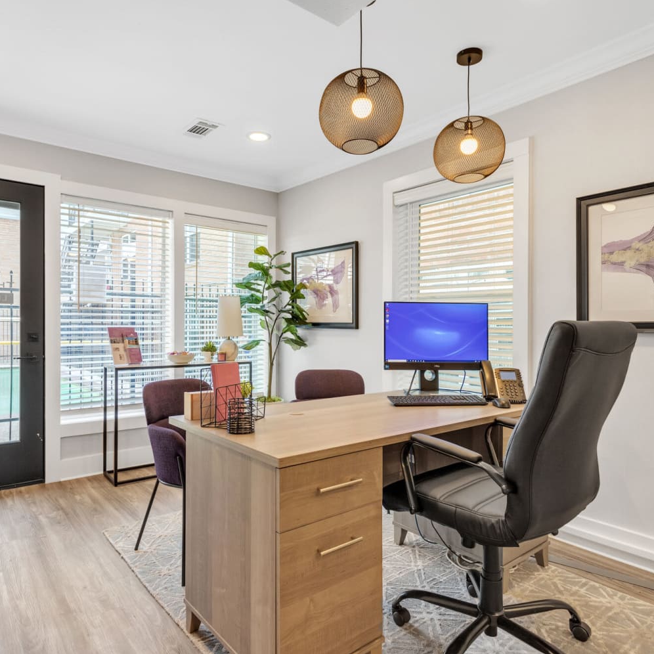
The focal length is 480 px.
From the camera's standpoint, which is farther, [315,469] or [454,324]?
[454,324]

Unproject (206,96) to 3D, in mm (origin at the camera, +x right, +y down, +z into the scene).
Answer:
(-764, -1460, 3041)

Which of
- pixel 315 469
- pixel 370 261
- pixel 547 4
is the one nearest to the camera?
pixel 315 469

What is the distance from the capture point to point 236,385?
1.82m

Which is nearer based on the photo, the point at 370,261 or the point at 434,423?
the point at 434,423

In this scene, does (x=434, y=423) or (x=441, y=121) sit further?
(x=441, y=121)

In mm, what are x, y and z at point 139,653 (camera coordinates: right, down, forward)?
(-678, 1182, 1736)

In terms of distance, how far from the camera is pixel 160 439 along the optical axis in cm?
232

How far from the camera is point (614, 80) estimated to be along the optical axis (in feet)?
8.18

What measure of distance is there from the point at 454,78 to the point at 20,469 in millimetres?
3918

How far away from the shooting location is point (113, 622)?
6.29ft

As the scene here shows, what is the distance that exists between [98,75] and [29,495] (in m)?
2.76

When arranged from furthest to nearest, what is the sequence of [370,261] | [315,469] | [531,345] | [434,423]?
[370,261], [531,345], [434,423], [315,469]

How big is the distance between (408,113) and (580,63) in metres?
1.07

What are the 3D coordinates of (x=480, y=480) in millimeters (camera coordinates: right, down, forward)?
(587, 587, 1829)

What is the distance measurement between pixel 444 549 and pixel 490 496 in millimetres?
1059

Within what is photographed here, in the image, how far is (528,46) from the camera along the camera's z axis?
8.09ft

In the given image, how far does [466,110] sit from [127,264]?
9.36 feet

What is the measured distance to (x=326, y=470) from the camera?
1.44 m

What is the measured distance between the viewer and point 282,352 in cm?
483

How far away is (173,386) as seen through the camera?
279 cm

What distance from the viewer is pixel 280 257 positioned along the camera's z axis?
4820mm

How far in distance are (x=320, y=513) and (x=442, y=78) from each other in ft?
8.28
